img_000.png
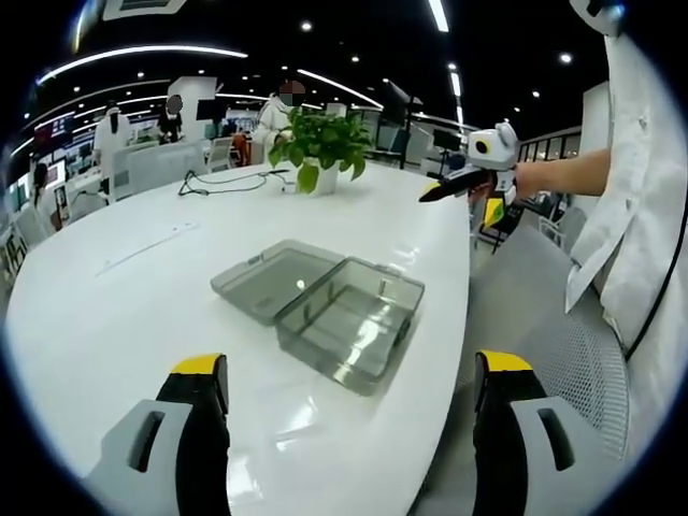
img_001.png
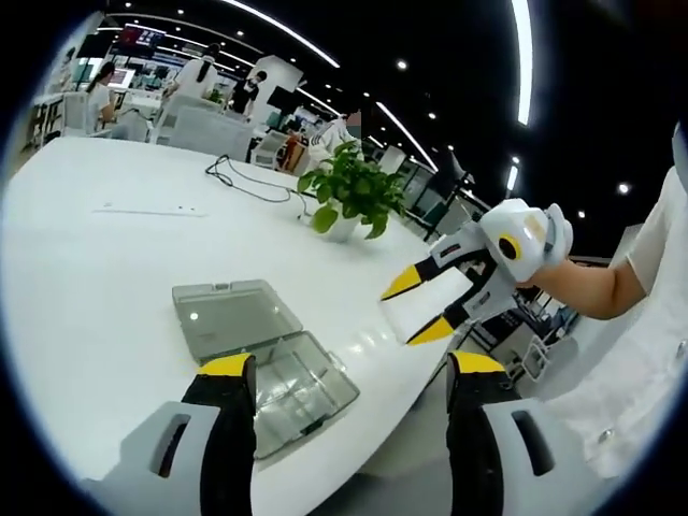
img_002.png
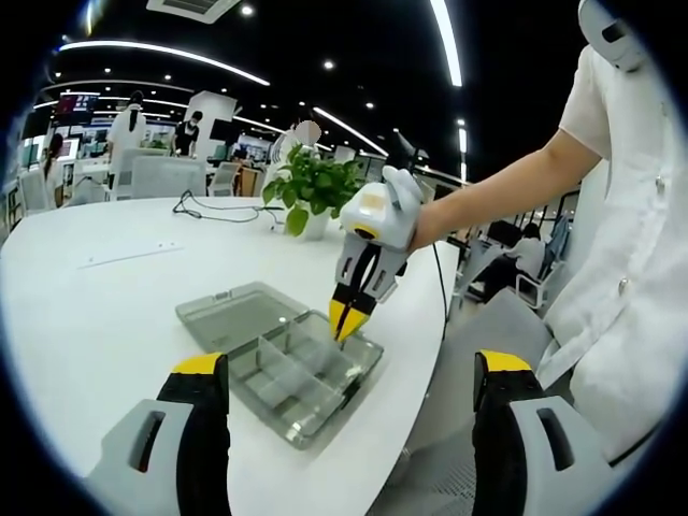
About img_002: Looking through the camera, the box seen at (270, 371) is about 231 mm away.
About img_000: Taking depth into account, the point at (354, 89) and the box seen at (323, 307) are 5707 mm apart.
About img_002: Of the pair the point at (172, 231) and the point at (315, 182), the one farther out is the point at (315, 182).
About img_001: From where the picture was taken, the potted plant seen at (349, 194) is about 653 mm away.
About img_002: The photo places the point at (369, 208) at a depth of 210 mm.
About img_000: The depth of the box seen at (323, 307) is 287 mm.
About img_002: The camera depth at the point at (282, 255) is 575 mm.
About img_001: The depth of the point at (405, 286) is 223 mm.
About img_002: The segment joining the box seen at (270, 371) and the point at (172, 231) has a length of 519 mm.
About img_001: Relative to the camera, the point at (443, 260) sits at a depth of 218 mm.
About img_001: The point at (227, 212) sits 526 mm from the camera.
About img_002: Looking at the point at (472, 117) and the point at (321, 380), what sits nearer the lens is the point at (321, 380).
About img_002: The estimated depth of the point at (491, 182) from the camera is 250 mm.
